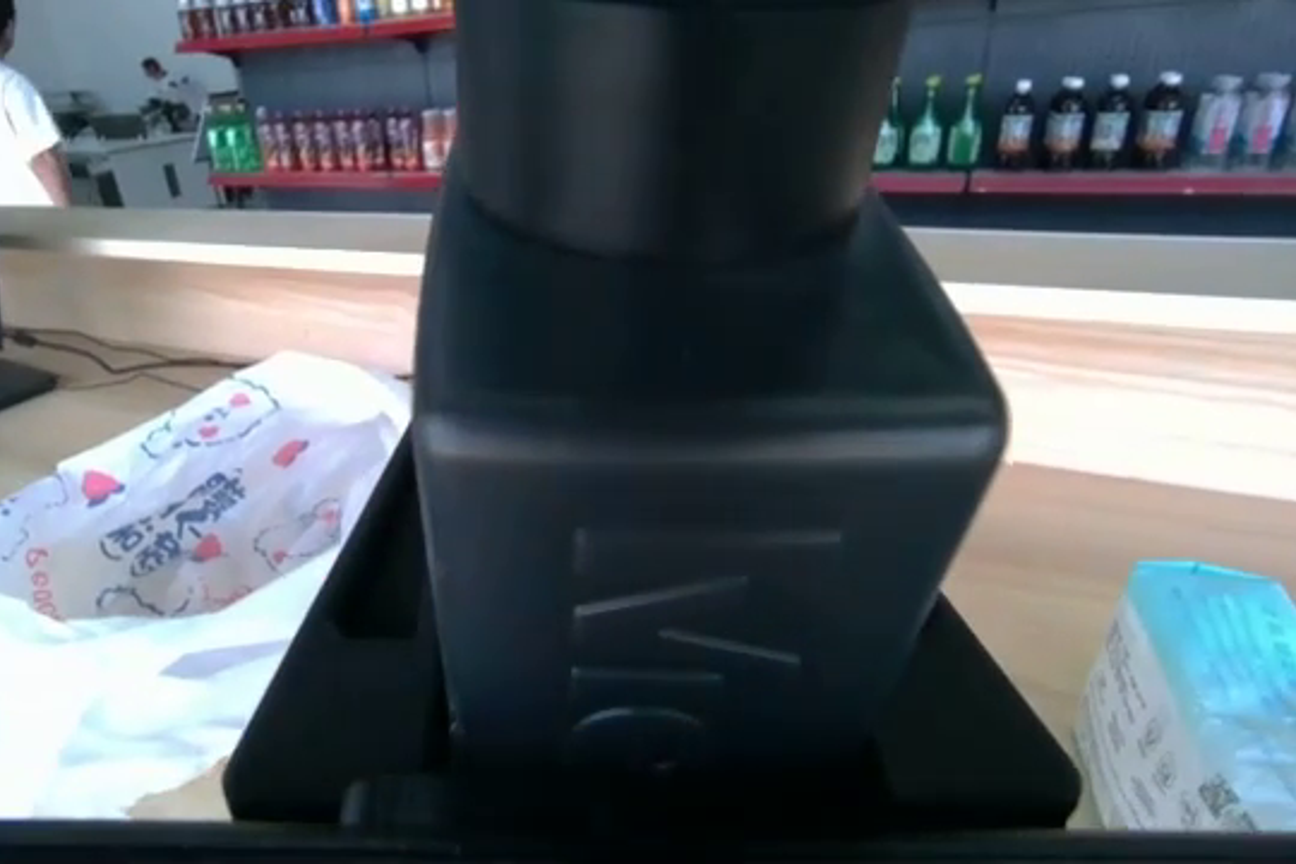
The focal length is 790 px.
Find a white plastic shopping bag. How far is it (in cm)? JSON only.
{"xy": [193, 531], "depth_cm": 55.5}
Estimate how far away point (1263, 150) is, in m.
1.57
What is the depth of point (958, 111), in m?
1.83
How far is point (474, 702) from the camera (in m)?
0.07
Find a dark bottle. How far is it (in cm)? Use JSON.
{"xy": [1162, 99], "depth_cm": 164.3}
